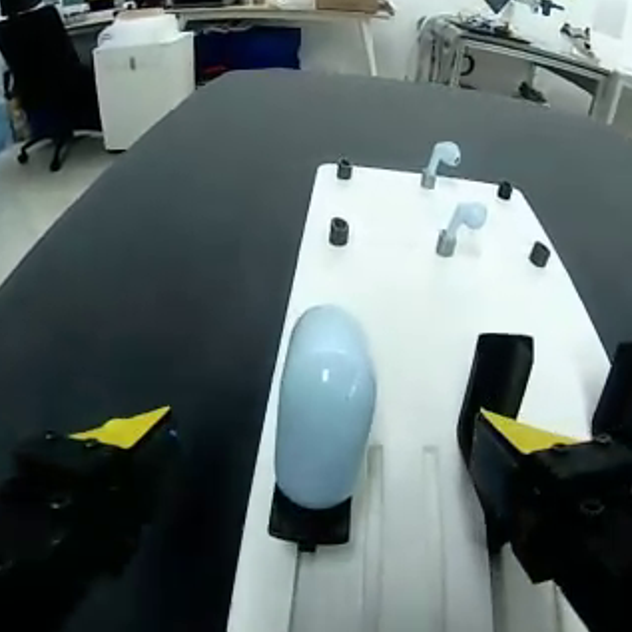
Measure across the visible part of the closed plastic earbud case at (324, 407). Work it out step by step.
True size ≈ 2.2 cm
Edges: (279, 399), (371, 416)
Apparent size = √((371 − 279)² + (416 − 399)²) = 94 px
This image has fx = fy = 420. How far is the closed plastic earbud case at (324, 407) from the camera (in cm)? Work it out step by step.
Depth = focal length × true size ÷ apparent size = 420 × 2.2 ÷ 94 = 9.8 cm
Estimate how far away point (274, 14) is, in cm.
207.5
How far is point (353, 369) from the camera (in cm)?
9.6
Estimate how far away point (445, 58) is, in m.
2.143
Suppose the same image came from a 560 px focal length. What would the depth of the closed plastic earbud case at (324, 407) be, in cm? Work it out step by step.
Depth = focal length × true size ÷ apparent size = 560 × 2.2 ÷ 94 = 13.1 cm
